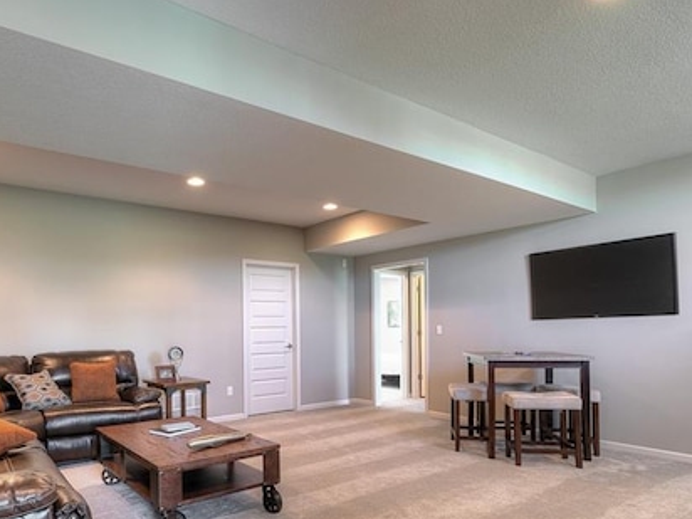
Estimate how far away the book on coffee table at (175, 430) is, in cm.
326.8
